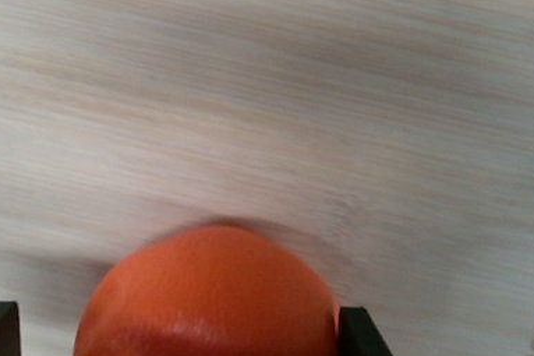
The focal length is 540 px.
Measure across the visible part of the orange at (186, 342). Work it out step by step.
Physical size: about 6.8 cm
Opposite edges: (75, 342), (336, 342)
Size in pixels = 336 - 75 = 261 px
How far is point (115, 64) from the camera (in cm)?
15.3
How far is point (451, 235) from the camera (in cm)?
16.3
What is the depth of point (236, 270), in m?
0.140
